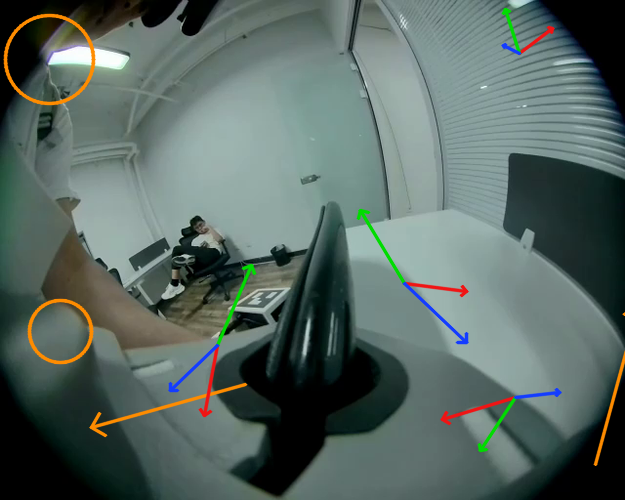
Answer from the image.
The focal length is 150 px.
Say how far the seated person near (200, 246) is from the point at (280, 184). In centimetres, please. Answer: Roughly 126 cm.
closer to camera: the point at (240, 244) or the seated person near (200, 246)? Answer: The seated person near (200, 246).
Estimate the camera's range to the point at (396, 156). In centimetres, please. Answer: Roughly 146 cm.
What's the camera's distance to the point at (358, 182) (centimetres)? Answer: Roughly 146 cm.
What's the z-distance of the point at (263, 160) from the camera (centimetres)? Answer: Roughly 157 cm.
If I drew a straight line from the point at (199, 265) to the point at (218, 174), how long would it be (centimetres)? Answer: Roughly 124 cm.
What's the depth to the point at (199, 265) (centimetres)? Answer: Roughly 150 cm.
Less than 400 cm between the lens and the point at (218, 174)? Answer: Yes.
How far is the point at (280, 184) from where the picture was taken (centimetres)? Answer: Roughly 169 cm.
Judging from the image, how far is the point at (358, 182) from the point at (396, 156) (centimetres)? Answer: Roughly 66 cm.
